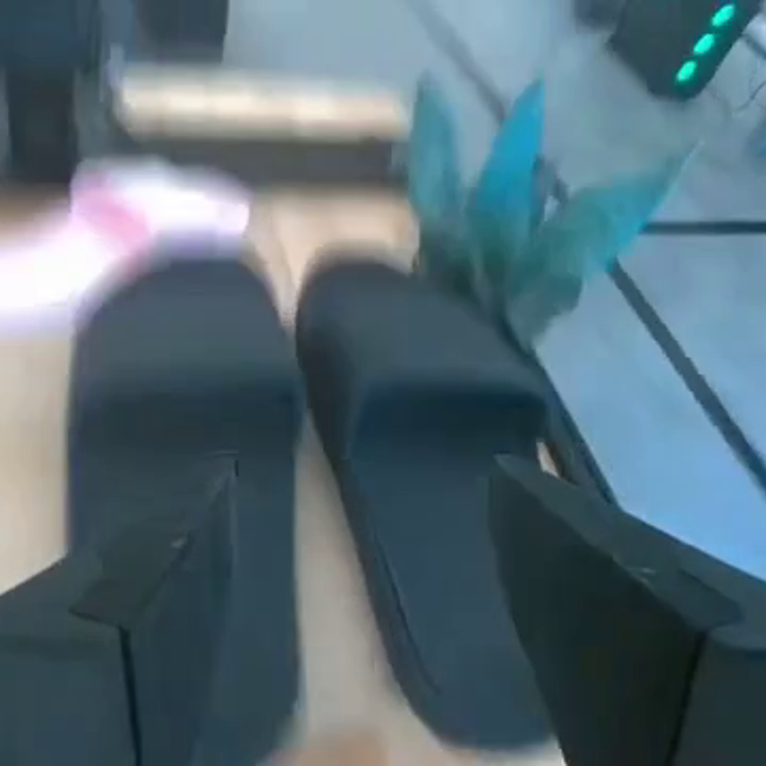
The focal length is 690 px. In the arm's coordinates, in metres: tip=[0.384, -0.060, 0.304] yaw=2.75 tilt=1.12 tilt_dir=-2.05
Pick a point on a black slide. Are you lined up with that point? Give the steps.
Black slide: pixel (426, 403)
Where the gripper would land, going straight down: (263, 743)
Error right in the image: about 0.059 m
Error up in the image: about 0.123 m
Image right, in the arm's axes = (cos(yaw), sin(yaw)) = (cos(2.75), sin(2.75)) = (-0.924, 0.382)
Image up, in the arm's axes = (-sin(yaw), cos(yaw)) = (-0.382, -0.924)
Move = error right * image right + error up * image up = 0.059 * (-0.924, 0.382) + 0.123 * (-0.382, -0.924) = (-0.102, -0.091) m
Target = tip + move = (0.384, -0.060) + (-0.102, -0.091) = (0.282, -0.151) m
Distance to move = sqrt((-0.102)^2 + (-0.091)^2) = 0.137 m
Lined up (within 0.02 m)? 0.137 >= 0.02, so no
